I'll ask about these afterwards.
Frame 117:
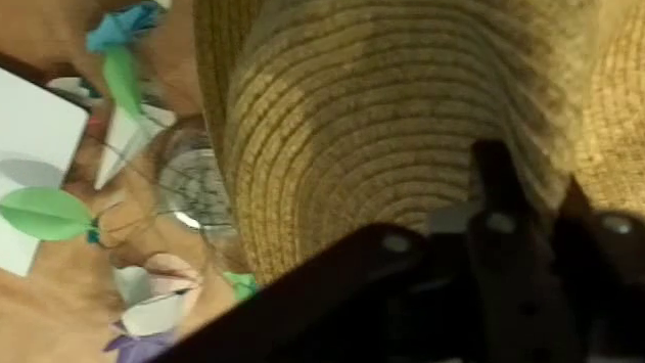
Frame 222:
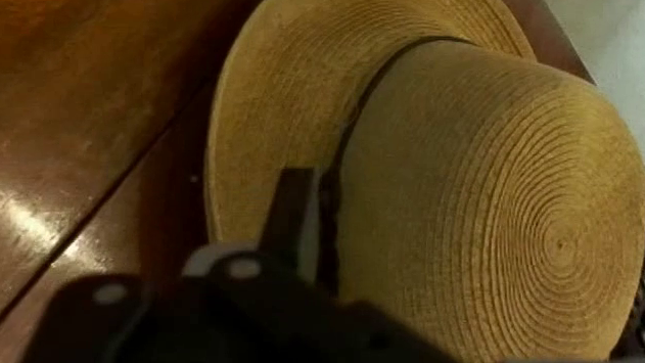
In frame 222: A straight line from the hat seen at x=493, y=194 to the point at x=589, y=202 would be 7.4 centimetres long.
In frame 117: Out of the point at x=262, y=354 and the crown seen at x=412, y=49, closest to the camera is the point at x=262, y=354.
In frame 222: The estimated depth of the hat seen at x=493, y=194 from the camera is 32.4 centimetres.
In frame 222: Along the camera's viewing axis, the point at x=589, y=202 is 36.9 centimetres out.
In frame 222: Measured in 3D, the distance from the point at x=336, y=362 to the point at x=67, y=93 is 26.3 centimetres.
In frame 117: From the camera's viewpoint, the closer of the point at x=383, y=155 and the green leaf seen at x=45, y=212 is the point at x=383, y=155.
